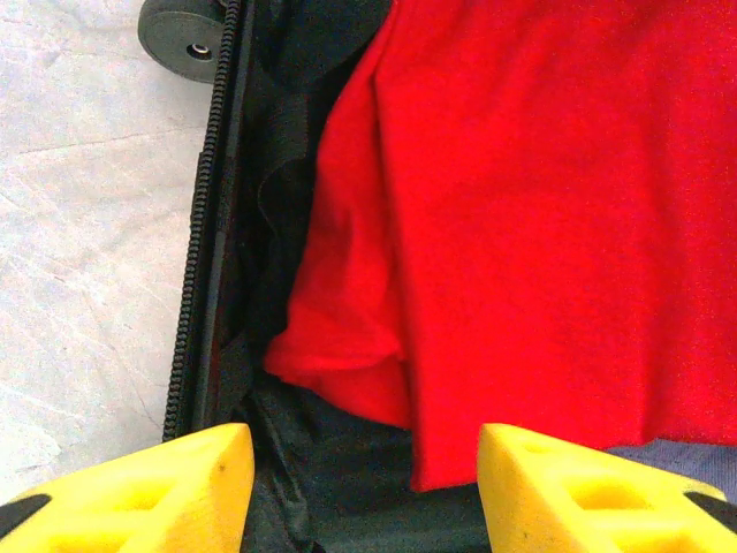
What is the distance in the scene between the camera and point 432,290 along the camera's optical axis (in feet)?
0.59

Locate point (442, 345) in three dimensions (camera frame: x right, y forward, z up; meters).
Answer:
(0.032, 0.179, -0.026)

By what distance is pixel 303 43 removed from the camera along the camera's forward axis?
0.549 ft

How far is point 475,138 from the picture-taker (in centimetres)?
18.9

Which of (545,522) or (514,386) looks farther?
(514,386)

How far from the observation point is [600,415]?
0.637ft

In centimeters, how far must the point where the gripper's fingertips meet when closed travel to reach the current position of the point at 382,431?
12.0

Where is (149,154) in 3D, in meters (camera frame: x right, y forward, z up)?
(-0.113, 0.238, 0.065)

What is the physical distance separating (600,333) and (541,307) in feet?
0.10

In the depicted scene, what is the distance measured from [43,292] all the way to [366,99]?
0.18 m

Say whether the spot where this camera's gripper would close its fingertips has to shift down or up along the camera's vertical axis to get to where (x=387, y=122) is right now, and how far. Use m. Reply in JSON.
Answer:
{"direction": "up", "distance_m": 0.097}

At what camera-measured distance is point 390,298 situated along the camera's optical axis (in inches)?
7.02

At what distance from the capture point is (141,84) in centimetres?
24.1

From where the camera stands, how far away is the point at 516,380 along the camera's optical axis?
18.6 cm

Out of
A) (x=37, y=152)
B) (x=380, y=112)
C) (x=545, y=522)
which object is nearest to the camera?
(x=545, y=522)

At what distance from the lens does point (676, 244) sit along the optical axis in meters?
0.20

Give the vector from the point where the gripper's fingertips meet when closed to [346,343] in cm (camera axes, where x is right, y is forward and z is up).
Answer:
(-0.7, 7.9, 1.0)

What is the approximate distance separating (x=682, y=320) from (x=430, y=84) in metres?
0.15

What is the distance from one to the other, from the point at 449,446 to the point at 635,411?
0.287 feet

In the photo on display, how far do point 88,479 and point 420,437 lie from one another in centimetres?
13.3

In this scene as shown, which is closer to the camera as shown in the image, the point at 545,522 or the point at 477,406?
the point at 545,522

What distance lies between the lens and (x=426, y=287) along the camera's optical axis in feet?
0.58

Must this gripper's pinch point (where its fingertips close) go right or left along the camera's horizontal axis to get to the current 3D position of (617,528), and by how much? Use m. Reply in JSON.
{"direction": "right", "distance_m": 0.032}

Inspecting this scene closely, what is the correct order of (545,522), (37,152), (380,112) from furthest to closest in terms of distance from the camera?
(37,152), (380,112), (545,522)

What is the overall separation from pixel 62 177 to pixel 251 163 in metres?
0.13

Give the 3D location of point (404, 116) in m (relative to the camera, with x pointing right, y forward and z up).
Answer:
(0.017, 0.181, 0.064)
